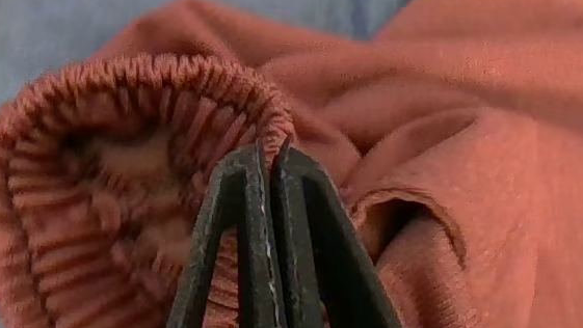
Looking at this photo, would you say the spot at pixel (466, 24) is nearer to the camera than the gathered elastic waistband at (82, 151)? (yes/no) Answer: No
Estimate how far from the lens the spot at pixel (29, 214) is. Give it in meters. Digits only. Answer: 0.153
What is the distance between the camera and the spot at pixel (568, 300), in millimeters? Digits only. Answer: 211
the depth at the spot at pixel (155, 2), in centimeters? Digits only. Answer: 17.7
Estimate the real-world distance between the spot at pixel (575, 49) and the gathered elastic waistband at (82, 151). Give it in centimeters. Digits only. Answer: 14.8
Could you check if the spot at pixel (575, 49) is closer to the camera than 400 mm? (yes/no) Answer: Yes
